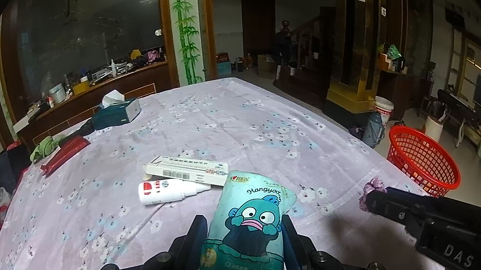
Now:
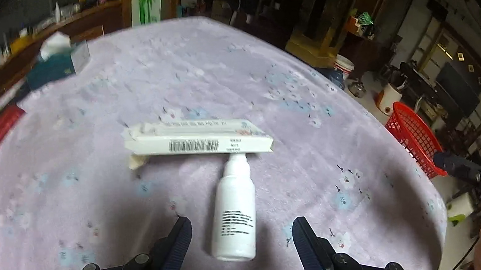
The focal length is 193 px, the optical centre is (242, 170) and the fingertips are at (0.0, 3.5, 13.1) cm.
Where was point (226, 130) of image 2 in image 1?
[200, 168]
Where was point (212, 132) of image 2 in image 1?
[189, 168]
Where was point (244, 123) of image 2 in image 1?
[220, 164]
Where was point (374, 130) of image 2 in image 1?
[358, 155]
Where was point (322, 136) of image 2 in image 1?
[294, 164]
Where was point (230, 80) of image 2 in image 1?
[234, 129]
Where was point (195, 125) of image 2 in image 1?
[186, 162]
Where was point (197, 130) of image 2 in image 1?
[183, 165]
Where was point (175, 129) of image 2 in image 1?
[171, 163]
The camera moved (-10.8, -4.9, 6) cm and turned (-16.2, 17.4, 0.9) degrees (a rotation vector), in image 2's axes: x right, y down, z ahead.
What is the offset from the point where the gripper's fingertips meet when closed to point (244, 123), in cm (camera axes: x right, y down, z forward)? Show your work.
Same point in image 1: (220, 164)
Lens distortion: small
With the camera's turn undone = (220, 164) rotated by (16.2, -17.4, -0.9) degrees = (152, 105)
Parallax in x = 152 - 244 = -92 px
Pixels from centre = 152 - 242 = -90 px
Depth = (focal length × move right - pixels from centre × move ahead) / parallax = (193 × (-10.8) - (-90) × 6) / (-92) = (-2084.4 - (-540)) / (-92) = -1544.4 / (-92) = 16.8 cm
Right of the camera ≈ 0.1 cm
Down from the camera ≈ -4.2 cm
Offset = (right, down, depth) - fingertips = (0.1, -4.2, 16.8) - (0.0, 3.5, 13.1) = (0.1, -7.7, 3.7) cm
Would closing now pinch that exact spot? no
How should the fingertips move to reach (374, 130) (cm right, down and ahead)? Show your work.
Same point in image 1: (358, 155)
Lens distortion: too large to triangulate
Estimated depth ≈ 25.2 cm
Right of the camera ≈ 21.2 cm
Down from the camera ≈ -6.5 cm
Offset = (right, down, depth) - fingertips = (21.2, -6.5, 25.2) - (0.0, 3.5, 13.1) = (21.2, -10.0, 12.1) cm
Would closing now pinch that exact spot? no
